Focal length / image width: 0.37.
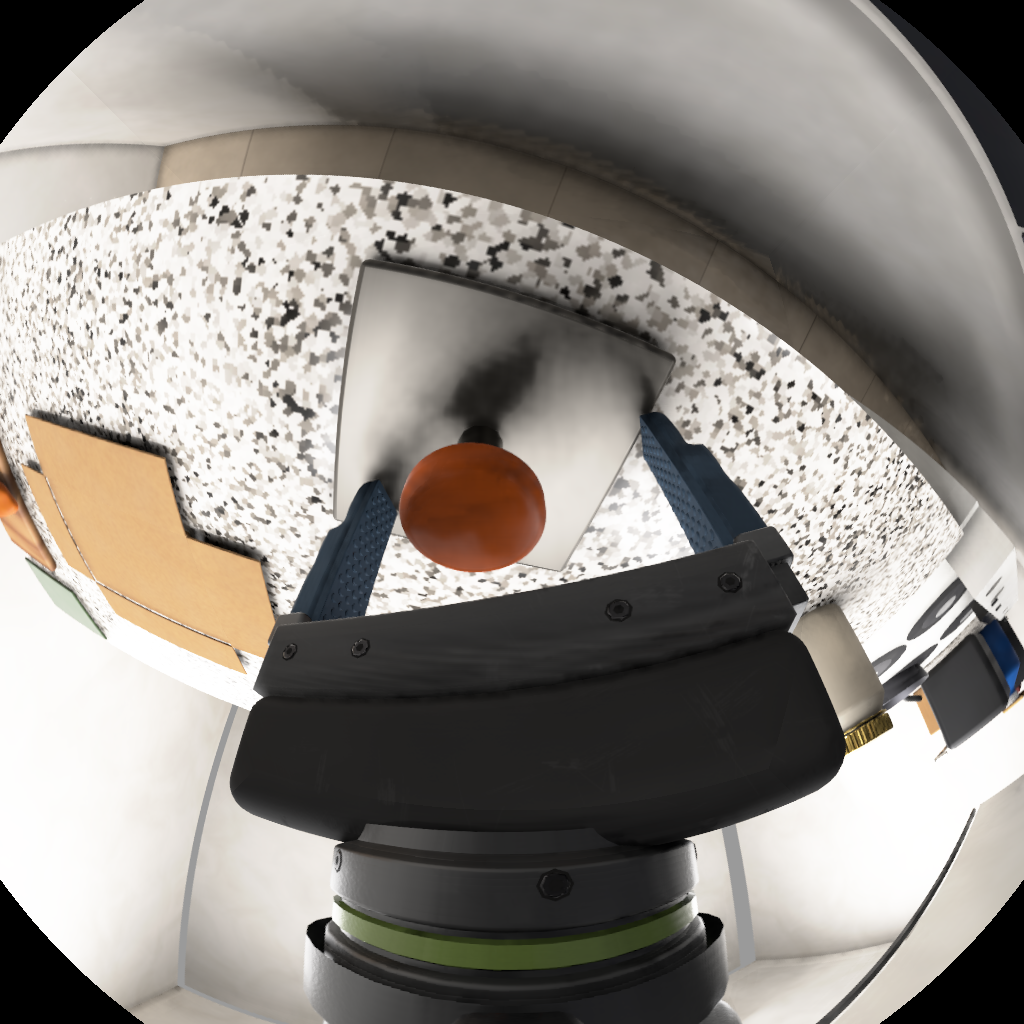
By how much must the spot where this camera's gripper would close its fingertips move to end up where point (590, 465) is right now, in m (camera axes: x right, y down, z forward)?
(0.034, 0.000, 0.000)

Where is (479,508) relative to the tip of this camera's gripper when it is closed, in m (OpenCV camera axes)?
(-0.008, 0.018, -0.048)

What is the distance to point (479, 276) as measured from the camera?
0.377 feet

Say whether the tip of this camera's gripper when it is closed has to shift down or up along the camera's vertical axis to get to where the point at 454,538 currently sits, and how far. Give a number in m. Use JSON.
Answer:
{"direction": "down", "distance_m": 0.027}

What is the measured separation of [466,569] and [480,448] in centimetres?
4.1

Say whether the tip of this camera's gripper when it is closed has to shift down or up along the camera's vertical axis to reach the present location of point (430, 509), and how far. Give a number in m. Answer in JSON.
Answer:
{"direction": "down", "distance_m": 0.018}

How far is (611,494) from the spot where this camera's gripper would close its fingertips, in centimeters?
5.3

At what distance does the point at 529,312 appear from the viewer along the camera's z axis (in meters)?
0.116

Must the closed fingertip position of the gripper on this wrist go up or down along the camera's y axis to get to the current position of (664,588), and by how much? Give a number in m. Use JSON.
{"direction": "down", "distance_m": 0.032}

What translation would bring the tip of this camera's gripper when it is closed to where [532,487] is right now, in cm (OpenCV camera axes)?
(0.7, 1.2, -5.1)

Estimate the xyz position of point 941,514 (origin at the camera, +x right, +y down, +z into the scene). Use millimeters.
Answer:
(399, 2, 188)

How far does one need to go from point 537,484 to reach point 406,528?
0.041 meters

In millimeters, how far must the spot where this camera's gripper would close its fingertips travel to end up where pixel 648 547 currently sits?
94

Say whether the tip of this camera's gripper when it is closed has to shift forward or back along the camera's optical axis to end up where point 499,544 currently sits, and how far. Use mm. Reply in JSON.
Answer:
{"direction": "back", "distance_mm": 40}

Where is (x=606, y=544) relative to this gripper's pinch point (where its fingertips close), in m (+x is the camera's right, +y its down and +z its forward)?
(0.051, 0.036, 0.040)

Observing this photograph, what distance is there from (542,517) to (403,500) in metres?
0.040

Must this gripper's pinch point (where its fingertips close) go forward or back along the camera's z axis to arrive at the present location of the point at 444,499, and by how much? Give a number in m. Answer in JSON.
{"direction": "back", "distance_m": 0.051}

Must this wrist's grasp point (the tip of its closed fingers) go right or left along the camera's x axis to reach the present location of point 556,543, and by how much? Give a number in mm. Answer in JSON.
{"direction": "right", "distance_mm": 22}

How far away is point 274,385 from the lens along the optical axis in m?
0.135

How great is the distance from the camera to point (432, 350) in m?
0.123
